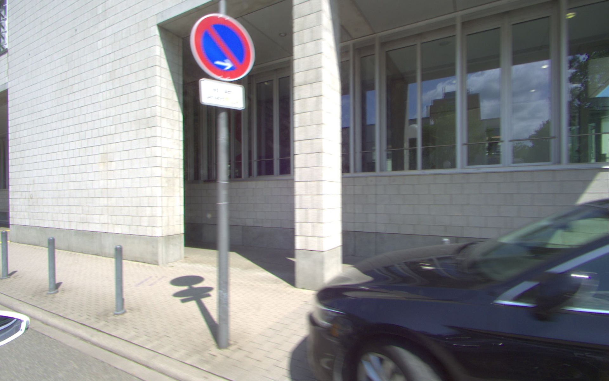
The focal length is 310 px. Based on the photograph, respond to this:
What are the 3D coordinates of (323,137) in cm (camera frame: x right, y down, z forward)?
(27, -82, 455)

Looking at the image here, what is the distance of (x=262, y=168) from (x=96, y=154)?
4.40 meters

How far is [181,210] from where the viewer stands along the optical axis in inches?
272

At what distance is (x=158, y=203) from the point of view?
6.44 m

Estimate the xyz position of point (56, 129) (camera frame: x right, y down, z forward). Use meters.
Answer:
(-6.86, -1.78, 8.60)

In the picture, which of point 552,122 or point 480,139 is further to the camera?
point 480,139

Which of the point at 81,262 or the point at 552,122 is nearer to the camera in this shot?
the point at 552,122

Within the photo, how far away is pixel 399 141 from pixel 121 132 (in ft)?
24.4

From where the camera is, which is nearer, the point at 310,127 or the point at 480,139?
the point at 310,127

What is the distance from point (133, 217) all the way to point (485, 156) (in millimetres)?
7794

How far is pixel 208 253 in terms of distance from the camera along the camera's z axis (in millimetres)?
7628

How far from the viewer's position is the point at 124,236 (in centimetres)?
701

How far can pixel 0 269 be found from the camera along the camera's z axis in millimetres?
6307

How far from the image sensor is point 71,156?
820cm

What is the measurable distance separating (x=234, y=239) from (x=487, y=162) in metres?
6.62

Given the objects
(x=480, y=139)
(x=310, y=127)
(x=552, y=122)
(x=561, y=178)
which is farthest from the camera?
(x=480, y=139)

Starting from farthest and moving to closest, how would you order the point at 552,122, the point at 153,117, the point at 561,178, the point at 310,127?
the point at 153,117 → the point at 552,122 → the point at 561,178 → the point at 310,127

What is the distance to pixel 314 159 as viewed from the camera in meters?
4.63

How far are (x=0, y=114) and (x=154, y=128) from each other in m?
12.2

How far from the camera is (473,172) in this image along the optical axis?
6016 millimetres

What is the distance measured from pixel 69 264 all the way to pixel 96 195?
5.64ft

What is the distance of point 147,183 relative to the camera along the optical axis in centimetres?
661

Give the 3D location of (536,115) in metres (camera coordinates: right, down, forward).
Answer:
(4.88, -1.64, 6.57)
